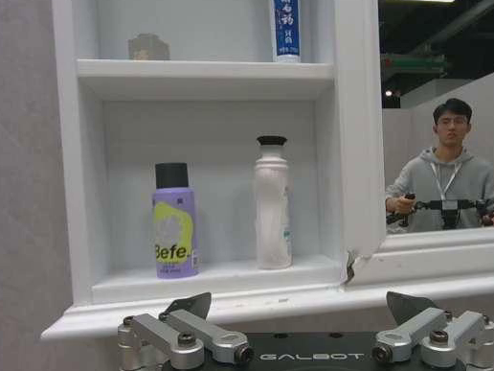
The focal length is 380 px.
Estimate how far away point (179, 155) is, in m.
0.447
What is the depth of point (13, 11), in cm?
40.7
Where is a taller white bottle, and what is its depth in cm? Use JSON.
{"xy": [274, 205], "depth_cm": 39.8}
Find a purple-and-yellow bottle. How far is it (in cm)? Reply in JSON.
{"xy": [174, 222], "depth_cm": 37.8}
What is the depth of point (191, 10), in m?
0.438
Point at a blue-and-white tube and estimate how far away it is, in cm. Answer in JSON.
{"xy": [285, 17], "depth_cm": 41.6}
